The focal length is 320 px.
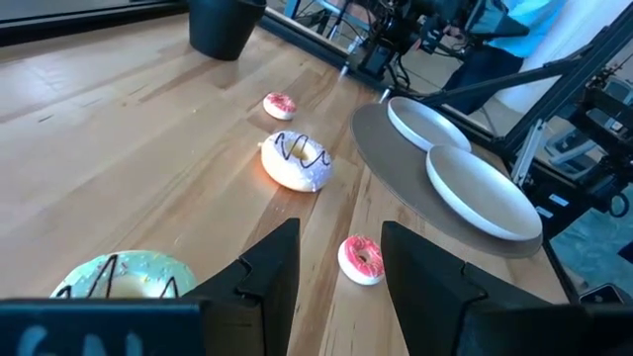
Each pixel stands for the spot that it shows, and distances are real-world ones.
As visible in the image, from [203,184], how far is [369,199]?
0.207 meters

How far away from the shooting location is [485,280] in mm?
67

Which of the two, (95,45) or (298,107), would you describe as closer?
(95,45)

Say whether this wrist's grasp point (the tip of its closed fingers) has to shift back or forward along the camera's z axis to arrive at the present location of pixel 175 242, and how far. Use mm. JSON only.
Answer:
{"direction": "forward", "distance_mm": 151}

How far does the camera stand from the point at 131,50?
444mm

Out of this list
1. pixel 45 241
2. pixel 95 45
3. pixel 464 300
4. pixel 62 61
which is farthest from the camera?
pixel 95 45

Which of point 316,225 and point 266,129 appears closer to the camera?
point 316,225

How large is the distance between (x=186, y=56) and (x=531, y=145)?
0.718m

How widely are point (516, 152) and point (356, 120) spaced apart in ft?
1.485

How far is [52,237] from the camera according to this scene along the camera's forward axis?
0.224 m

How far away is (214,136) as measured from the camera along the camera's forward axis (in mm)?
379

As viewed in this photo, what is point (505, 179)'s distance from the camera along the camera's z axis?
1.907 feet

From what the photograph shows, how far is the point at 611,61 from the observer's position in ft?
2.066

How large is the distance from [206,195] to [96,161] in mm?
99

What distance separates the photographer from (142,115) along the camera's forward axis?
0.355 metres

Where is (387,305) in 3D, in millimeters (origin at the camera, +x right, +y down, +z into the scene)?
(65, 117, 303)

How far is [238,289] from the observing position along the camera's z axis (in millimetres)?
61

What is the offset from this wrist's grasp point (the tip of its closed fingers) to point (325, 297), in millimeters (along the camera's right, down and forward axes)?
(-4, 83, 172)

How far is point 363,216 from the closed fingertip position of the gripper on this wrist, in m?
0.281

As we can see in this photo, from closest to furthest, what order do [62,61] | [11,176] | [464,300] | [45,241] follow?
[464,300]
[45,241]
[11,176]
[62,61]

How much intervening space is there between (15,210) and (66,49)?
0.842ft

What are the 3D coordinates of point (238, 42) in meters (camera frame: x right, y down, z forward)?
(-0.132, -0.229, 0.526)

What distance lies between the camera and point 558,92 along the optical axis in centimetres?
67.6

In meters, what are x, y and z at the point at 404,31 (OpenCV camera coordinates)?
(0.176, -0.310, 0.659)

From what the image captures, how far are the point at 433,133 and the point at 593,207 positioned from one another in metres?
0.489

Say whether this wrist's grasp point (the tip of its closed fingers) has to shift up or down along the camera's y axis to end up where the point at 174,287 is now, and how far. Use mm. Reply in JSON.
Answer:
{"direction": "down", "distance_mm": 50}

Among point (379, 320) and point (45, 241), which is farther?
point (379, 320)
